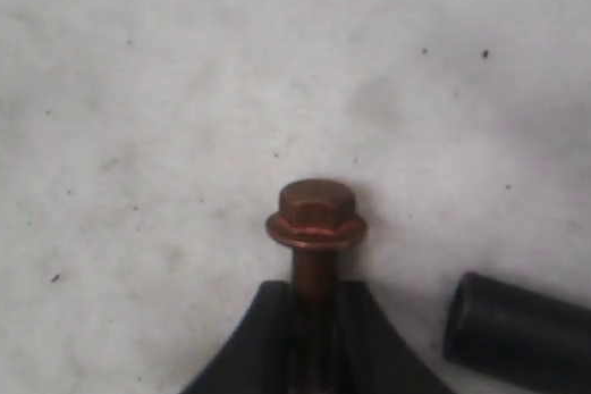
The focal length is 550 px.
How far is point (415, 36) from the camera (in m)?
0.109
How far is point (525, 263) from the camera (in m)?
0.112
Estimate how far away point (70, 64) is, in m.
0.128
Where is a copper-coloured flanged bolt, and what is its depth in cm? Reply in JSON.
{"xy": [315, 219], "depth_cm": 10.6}
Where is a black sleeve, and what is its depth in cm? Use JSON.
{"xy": [550, 346], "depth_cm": 9.9}
